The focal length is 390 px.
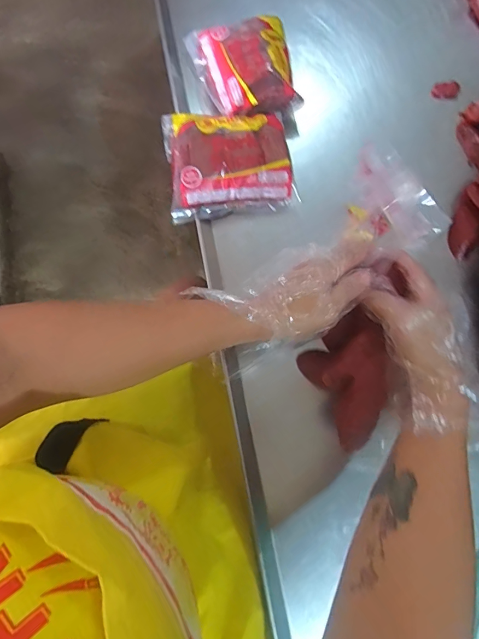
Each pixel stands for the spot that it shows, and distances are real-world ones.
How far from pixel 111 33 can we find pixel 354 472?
5.775 feet

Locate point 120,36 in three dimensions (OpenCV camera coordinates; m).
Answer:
(-0.453, -1.078, 1.486)

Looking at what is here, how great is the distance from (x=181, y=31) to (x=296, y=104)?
0.179 meters

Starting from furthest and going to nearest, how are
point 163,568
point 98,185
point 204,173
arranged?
point 98,185, point 204,173, point 163,568

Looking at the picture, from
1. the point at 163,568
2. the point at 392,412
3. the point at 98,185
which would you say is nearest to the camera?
the point at 163,568

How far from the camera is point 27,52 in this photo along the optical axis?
1415 mm

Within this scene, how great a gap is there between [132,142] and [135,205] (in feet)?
0.731

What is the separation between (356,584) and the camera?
25.0 cm

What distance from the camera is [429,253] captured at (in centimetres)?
47.5

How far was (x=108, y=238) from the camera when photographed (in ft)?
4.436

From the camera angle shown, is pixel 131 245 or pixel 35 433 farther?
pixel 131 245

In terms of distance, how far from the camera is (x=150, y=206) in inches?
52.32

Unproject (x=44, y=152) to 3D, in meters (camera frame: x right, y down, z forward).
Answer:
(-0.688, -0.588, 1.377)

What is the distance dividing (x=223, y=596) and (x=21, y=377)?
0.901 ft

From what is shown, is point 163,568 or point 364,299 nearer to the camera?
point 163,568

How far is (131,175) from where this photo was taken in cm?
132.5

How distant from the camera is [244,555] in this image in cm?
41.2

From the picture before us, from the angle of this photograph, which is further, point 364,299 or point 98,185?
point 98,185

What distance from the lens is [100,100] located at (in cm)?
139.2

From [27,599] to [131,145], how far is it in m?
1.404

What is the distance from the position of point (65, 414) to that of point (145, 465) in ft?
0.350

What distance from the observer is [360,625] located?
22.6 cm

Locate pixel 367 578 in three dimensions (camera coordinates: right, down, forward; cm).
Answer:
(8.1, 16.4, 24.7)
